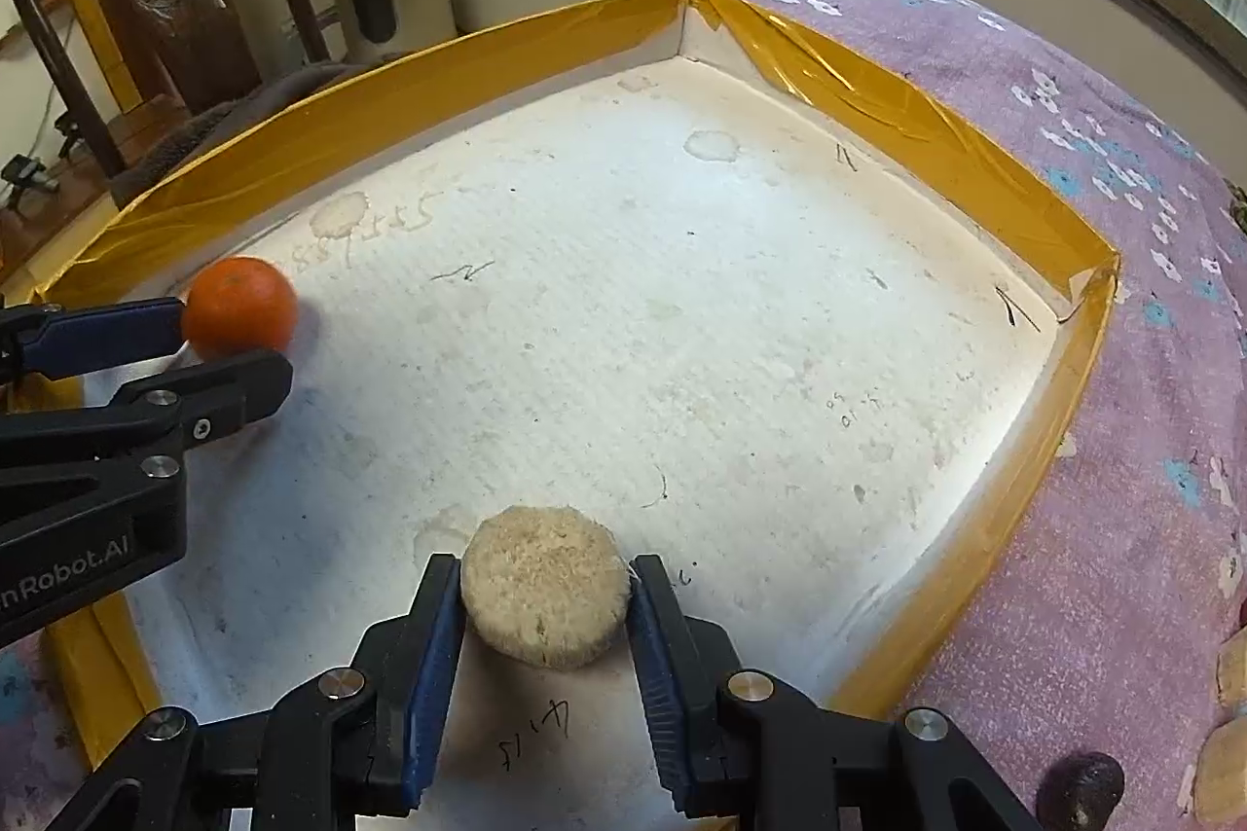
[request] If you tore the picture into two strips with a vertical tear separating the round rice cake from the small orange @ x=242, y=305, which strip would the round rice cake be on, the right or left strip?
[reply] right
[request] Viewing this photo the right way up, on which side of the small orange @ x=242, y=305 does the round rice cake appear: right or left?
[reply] right
